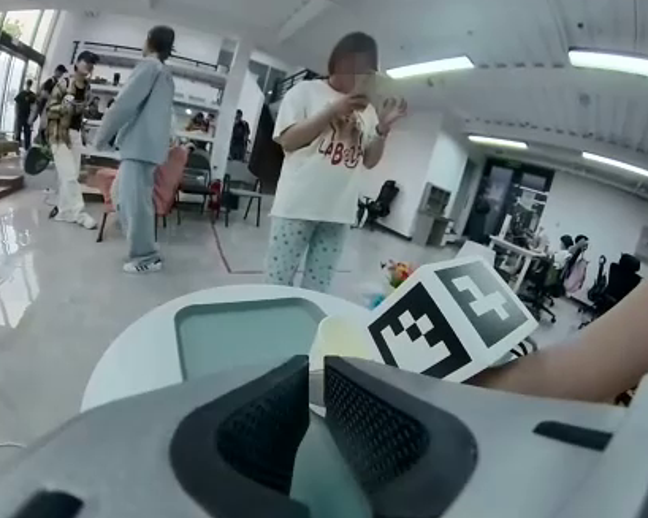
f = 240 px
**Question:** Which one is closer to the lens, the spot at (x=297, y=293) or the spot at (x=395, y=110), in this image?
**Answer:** The spot at (x=297, y=293).

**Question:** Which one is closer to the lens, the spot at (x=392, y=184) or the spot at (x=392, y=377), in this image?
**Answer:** The spot at (x=392, y=377).

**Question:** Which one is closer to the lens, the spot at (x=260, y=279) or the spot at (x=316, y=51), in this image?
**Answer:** The spot at (x=260, y=279).

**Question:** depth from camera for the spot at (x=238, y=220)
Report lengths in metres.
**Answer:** 3.02 m.

